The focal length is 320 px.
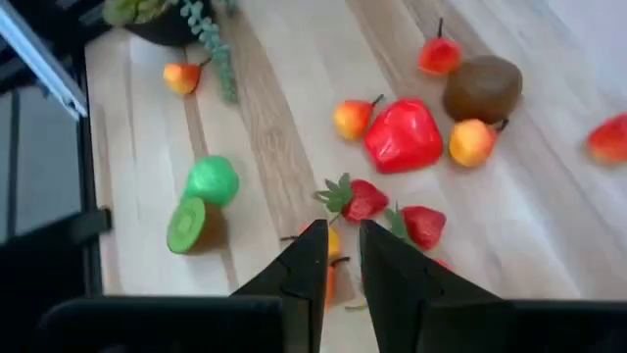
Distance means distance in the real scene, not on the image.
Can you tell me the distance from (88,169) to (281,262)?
0.373 meters

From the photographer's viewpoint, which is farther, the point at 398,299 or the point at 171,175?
the point at 171,175

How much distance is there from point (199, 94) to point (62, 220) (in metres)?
0.201

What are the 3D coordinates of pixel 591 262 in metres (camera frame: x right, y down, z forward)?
(0.171, 0.052, 0.194)

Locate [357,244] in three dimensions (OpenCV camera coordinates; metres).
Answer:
(0.033, 0.051, 0.240)

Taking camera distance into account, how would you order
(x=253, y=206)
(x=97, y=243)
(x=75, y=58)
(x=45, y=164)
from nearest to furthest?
(x=253, y=206) < (x=97, y=243) < (x=45, y=164) < (x=75, y=58)

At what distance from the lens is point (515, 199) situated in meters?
0.216

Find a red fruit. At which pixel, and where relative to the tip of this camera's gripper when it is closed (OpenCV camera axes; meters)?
[404,136], offset (0.055, -0.048, 0.121)

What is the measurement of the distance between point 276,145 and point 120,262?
0.190 meters

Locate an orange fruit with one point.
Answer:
[331, 244]

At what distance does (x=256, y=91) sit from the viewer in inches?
12.19

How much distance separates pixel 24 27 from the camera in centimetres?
34.4

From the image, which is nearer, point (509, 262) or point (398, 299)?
point (398, 299)

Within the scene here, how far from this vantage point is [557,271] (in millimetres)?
198

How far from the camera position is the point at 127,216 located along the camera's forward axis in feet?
1.041

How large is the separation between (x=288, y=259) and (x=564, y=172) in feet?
0.731

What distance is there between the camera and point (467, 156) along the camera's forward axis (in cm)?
21.2

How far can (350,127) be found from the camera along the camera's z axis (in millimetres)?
246

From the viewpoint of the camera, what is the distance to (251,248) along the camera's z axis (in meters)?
0.267
